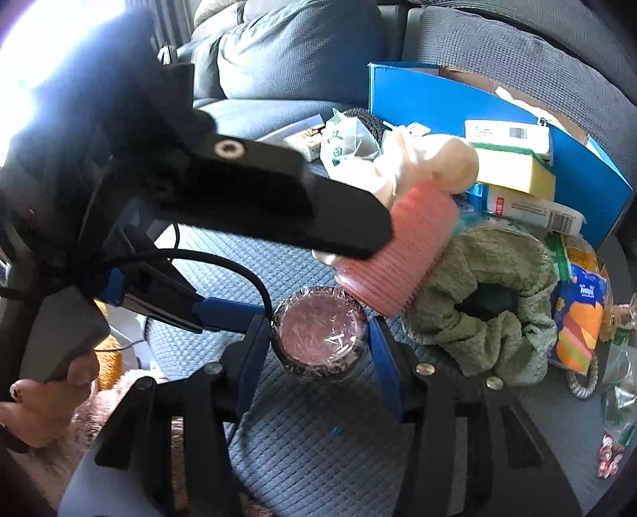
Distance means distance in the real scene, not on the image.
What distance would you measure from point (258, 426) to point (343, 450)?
0.07 m

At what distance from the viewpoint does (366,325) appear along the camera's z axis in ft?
0.38

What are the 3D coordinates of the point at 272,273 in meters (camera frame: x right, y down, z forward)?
(-0.051, 0.015, 0.257)

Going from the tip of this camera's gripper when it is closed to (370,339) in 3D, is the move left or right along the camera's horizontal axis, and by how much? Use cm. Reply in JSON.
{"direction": "right", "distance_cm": 2.3}

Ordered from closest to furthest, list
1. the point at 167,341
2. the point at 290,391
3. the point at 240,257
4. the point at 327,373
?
the point at 327,373 < the point at 290,391 < the point at 167,341 < the point at 240,257

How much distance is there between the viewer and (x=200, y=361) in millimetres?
193

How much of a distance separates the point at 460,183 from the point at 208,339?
0.23 meters

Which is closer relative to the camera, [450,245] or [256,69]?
[450,245]

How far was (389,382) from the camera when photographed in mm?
80

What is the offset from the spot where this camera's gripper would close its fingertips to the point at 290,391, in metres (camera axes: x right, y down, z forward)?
(-0.025, 0.071, 0.048)

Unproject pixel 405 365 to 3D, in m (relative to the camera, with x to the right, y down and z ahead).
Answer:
(0.031, 0.039, 0.079)

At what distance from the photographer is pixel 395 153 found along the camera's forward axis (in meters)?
0.11

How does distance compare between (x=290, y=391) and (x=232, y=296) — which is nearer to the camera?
(x=290, y=391)

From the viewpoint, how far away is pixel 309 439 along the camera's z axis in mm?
152

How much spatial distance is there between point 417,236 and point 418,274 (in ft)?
0.06

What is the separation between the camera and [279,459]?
0.469ft

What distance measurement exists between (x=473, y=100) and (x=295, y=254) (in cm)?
25.0

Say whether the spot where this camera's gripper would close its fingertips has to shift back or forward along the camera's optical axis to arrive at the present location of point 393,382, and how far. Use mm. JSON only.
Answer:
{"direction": "back", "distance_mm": 53}

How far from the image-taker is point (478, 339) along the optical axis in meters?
0.12

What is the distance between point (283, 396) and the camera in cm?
17.5

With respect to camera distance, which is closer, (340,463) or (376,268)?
(376,268)

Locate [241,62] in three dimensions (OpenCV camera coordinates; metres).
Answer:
(-0.237, -0.592, 0.528)

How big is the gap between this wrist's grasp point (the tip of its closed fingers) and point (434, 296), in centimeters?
6.3

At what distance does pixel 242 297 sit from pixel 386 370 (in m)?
0.18

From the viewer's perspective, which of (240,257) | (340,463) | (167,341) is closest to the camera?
(340,463)

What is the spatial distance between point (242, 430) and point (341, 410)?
0.278ft

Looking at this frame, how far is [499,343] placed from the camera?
126 mm
